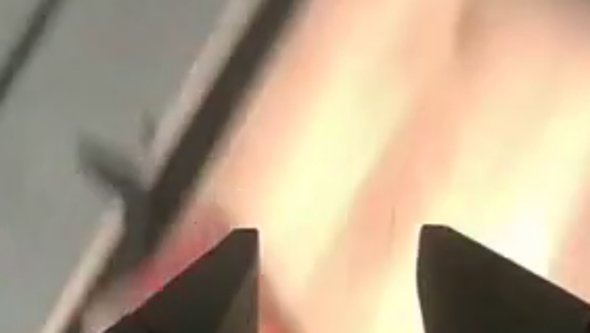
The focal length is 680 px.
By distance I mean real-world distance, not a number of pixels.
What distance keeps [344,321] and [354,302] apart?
11 millimetres

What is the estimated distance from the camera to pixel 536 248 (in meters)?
0.31

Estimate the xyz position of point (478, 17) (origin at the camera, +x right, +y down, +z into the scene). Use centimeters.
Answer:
(9.5, -7.7, 35.0)

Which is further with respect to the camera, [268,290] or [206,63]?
[206,63]

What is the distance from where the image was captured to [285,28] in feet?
1.32

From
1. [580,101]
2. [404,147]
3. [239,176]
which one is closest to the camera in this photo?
[580,101]

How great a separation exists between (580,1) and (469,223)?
0.399 feet

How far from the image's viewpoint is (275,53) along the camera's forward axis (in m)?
0.40

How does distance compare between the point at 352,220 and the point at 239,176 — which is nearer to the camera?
the point at 352,220

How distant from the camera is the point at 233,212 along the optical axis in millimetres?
387

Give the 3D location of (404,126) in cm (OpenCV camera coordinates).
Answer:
(5.7, -2.1, 35.4)

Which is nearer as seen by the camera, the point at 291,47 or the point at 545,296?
the point at 545,296

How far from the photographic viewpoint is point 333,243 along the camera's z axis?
1.167 ft

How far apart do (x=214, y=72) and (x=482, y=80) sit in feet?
0.52

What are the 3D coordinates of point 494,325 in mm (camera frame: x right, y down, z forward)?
(23, 18, 78)

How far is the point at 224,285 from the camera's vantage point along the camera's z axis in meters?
0.08

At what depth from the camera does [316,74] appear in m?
0.39

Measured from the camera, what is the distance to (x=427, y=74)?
0.35m

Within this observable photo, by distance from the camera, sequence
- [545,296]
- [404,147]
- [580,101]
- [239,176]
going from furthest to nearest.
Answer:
[239,176], [404,147], [580,101], [545,296]

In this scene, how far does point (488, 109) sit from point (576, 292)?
0.311 ft

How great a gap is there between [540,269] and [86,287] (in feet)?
0.83

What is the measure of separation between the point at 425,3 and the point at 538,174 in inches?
4.44

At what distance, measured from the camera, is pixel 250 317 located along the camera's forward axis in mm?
89
